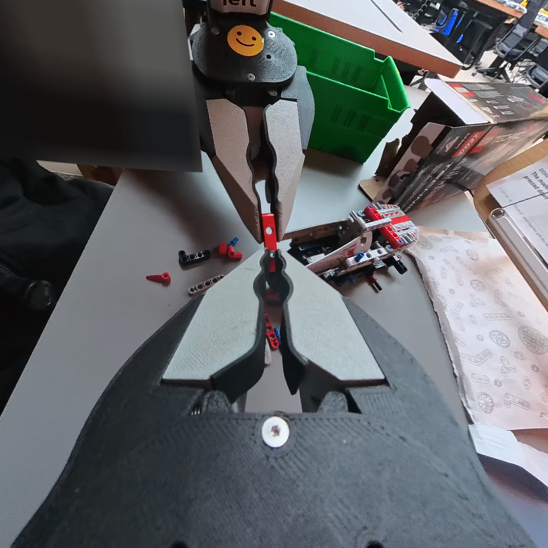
the surface at (420, 298) distance from the surface at (155, 343): 12.3 inches
the surface at (86, 232) distance from the surface at (86, 194): 3.0 inches
the surface at (412, 104) distance from the surface at (213, 99): 28.2 inches
the surface at (155, 343) observed depth: 2.9 inches
sensor-to-surface at (86, 194) distance: 11.8 inches
the surface at (86, 232) rearward offset from the surface at (76, 294): 2.1 inches
